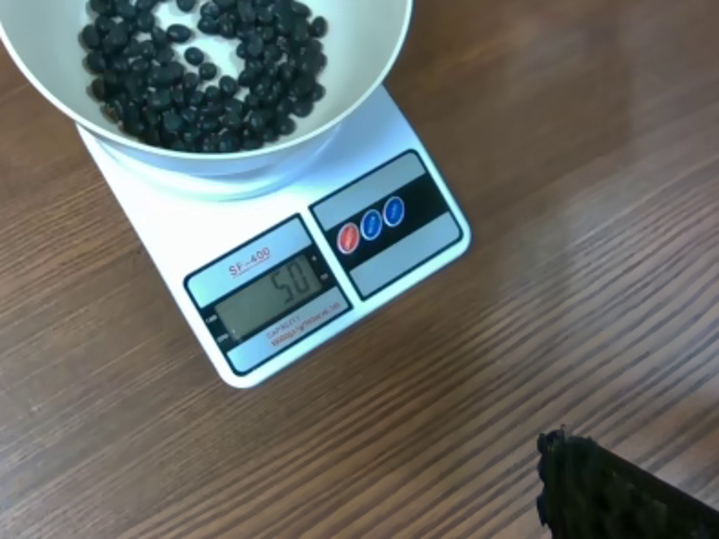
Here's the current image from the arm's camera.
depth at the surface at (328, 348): 31.1 cm
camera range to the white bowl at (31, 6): 22.4 cm
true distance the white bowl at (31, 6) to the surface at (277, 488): 24.6 cm
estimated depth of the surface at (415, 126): 34.8 cm
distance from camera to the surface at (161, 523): 27.4 cm
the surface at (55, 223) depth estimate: 28.5 cm
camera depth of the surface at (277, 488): 29.2 cm
